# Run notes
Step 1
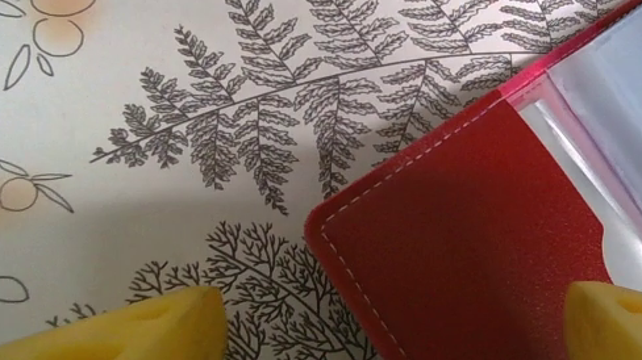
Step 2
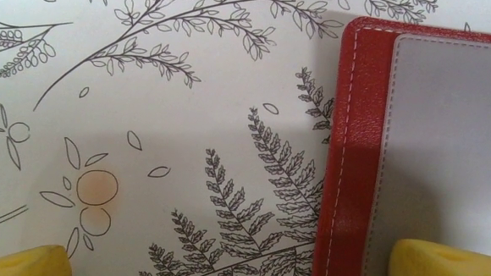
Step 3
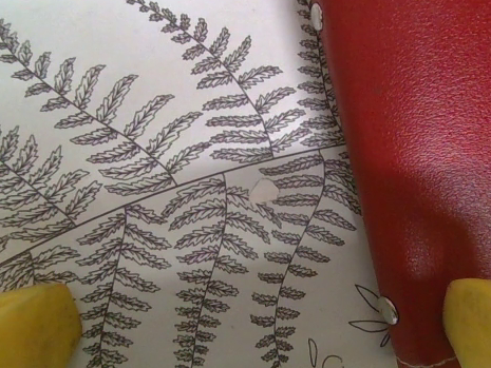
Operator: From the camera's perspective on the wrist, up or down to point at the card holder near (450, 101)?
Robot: up
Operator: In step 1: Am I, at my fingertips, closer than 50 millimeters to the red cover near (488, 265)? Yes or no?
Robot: yes
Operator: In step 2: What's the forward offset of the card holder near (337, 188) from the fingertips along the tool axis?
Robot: 7 millimeters
